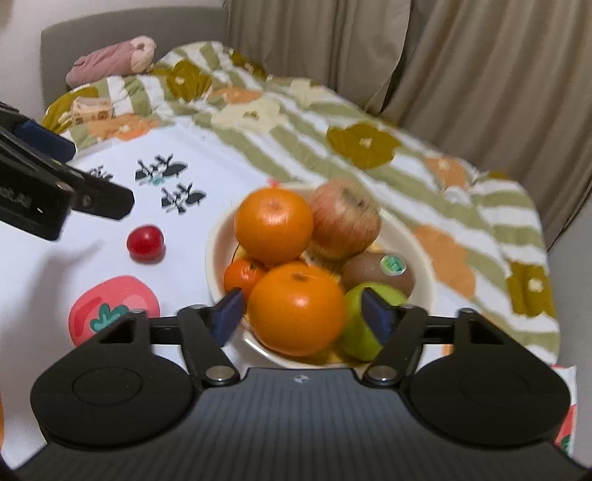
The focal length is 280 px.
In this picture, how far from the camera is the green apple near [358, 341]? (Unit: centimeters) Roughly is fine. 17 centimeters
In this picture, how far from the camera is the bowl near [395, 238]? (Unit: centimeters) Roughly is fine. 27 centimeters
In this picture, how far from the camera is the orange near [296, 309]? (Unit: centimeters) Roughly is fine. 15 centimeters
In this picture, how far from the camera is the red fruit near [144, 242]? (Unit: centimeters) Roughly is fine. 21 centimeters
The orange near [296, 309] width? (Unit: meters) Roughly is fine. 0.06 meters
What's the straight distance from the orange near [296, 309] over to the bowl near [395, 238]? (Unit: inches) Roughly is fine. 6 inches
